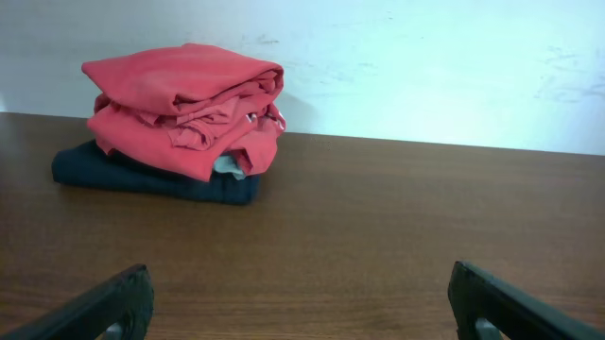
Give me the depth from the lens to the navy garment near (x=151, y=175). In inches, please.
15.4 inches
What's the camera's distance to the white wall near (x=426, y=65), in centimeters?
56.8 centimeters
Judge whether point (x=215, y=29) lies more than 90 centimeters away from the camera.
no
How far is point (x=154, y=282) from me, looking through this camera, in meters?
0.289 meters
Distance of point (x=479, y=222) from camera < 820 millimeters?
yes
